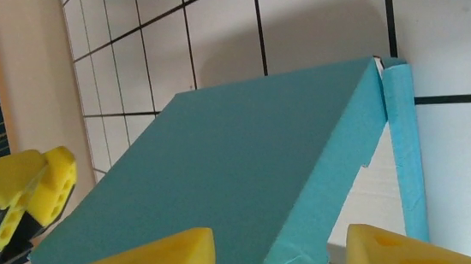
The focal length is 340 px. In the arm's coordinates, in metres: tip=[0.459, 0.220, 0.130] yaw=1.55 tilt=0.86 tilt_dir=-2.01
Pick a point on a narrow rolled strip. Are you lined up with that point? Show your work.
Narrow rolled strip: pixel (400, 150)
Where the gripper would land, going straight down: (440, 161)
Error right in the image ~ -0.011 m
Error up in the image ~ 0.007 m
Image right, in the arm's axes = (cos(yaw), sin(yaw)) = (cos(1.55), sin(1.55)) = (0.021, 1.000)
Image up, in the arm's axes = (-sin(yaw), cos(yaw)) = (-1.000, 0.021)
Move = error right * image right + error up * image up = -0.011 * (0.021, 1.000) + 0.007 * (-1.000, 0.021) = (-0.007, -0.011) m
Goal = tip + move = (0.459, 0.220) + (-0.007, -0.011) = (0.452, 0.209) m
Distance to move = sqrt((-0.007)**2 + (-0.011)**2) = 0.013 m
Lined up (within 0.02 m)? 0.013 < 0.02, so yes
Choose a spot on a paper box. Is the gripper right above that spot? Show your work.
Paper box: pixel (238, 167)
Where the gripper would land, going straight down: (440, 161)
Error right in the image ~ -0.059 m
Error up in the image ~ 0.002 m
Image right, in the arm's axes = (cos(yaw), sin(yaw)) = (cos(1.55), sin(1.55)) = (0.021, 1.000)
Image up, in the arm's axes = (-sin(yaw), cos(yaw)) = (-1.000, 0.021)
Move = error right * image right + error up * image up = -0.059 * (0.021, 1.000) + 0.002 * (-1.000, 0.021) = (-0.003, -0.059) m
Goal = tip + move = (0.459, 0.220) + (-0.003, -0.059) = (0.456, 0.161) m
Distance to move = sqrt((-0.003)**2 + (-0.059)**2) = 0.059 m
Lined up (within 0.02 m)? 0.059 >= 0.02, so no
